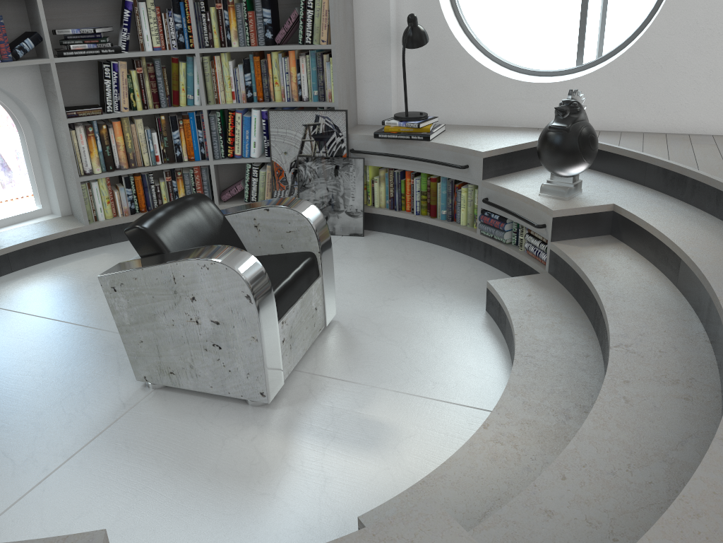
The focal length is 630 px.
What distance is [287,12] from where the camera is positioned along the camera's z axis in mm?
4437

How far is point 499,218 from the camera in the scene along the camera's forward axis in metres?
3.70

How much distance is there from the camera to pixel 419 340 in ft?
10.0

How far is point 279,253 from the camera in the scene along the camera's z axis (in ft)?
10.1

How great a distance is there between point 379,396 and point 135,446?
3.23 feet

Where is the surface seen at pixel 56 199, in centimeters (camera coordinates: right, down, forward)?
(-219, -38, 450)

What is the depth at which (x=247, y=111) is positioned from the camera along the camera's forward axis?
4.63 m

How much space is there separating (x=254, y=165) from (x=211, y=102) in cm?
54

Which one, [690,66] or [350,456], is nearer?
[350,456]

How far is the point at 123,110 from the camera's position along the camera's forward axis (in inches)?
168

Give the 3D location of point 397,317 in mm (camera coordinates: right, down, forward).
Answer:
(188, 338, 3293)

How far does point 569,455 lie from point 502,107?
304cm

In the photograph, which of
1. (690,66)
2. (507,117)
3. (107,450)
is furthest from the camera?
(507,117)

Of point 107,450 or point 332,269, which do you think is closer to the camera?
point 107,450

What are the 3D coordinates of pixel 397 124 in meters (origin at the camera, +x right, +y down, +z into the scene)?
(0.23, -0.84, 4.12)

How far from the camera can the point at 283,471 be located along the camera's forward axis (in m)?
2.24

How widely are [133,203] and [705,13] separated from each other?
12.8 ft

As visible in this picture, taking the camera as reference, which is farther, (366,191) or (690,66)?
(366,191)

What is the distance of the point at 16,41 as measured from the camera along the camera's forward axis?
3.91 meters

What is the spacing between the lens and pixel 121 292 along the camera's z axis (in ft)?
8.49

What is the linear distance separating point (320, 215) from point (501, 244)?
1.24 meters

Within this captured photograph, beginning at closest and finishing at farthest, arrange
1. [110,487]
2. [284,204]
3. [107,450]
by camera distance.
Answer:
[110,487]
[107,450]
[284,204]

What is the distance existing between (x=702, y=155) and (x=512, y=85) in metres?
1.32
